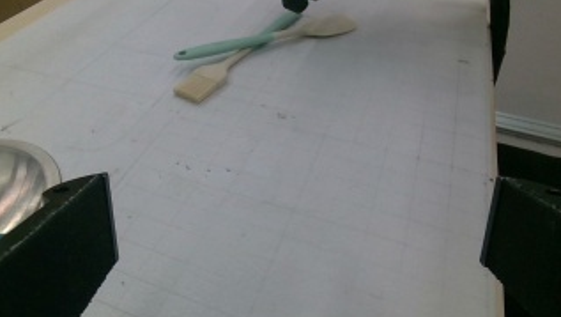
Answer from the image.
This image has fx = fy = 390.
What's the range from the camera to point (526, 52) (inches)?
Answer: 50.8
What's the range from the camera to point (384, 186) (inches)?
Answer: 10.6
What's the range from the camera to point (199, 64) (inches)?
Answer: 15.0
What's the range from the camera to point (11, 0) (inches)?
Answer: 63.6
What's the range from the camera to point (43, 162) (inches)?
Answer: 11.0
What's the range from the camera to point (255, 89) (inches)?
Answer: 13.8
